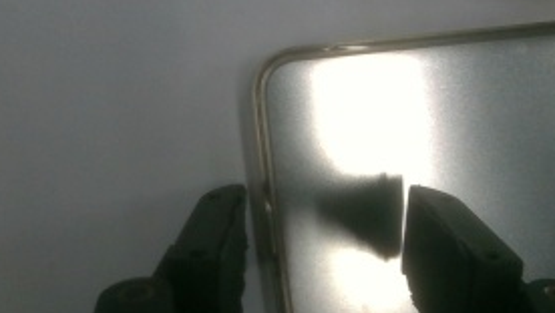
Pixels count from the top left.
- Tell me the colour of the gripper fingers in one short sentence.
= The gripper fingers are black.
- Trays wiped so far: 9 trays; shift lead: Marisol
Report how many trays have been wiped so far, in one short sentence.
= So far, 9 trays have been wiped.
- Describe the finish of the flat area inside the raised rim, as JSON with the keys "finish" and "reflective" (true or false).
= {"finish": "metallic, slightly grainy", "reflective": true}
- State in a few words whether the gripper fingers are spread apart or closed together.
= Spread apart
- Distance of the point at [159, 91] from the lens? Give it in millimeters. Just the number.
= 102
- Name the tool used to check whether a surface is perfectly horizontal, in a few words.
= A spirit level
